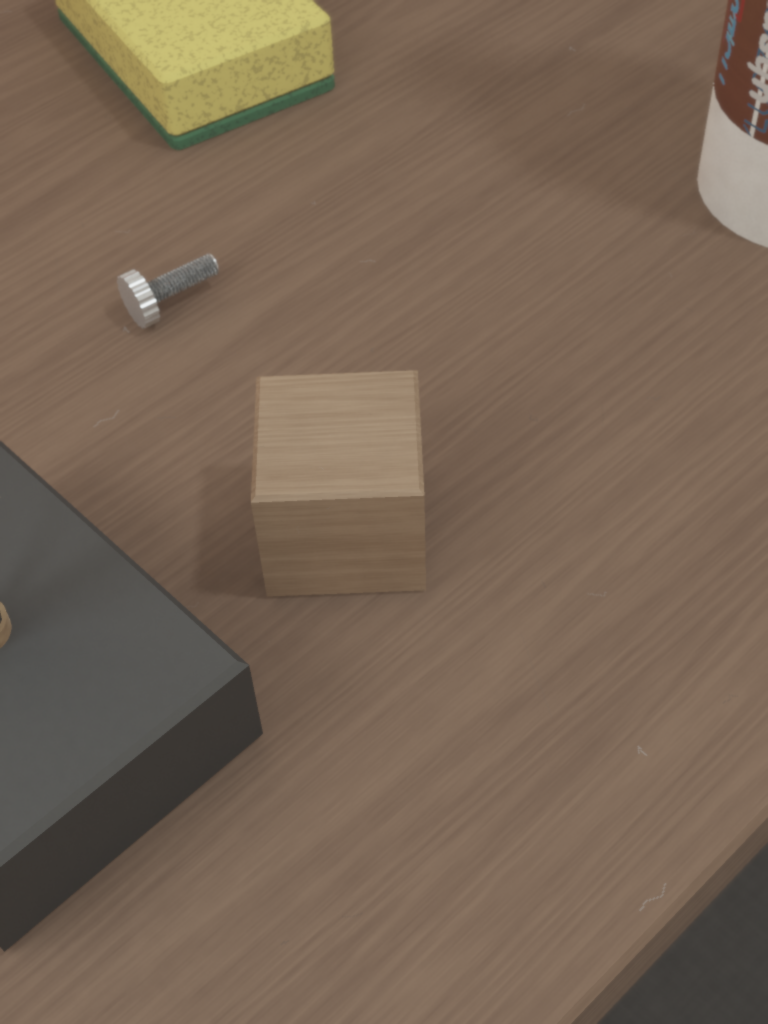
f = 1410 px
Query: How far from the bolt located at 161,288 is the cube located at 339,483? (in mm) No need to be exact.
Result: 135 millimeters
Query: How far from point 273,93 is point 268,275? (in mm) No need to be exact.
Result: 93 millimeters
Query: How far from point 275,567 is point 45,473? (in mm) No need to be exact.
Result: 91 millimeters
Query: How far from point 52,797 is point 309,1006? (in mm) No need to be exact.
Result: 78 millimeters
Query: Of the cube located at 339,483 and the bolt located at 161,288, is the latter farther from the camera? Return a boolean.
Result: True
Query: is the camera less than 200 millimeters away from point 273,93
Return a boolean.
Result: False
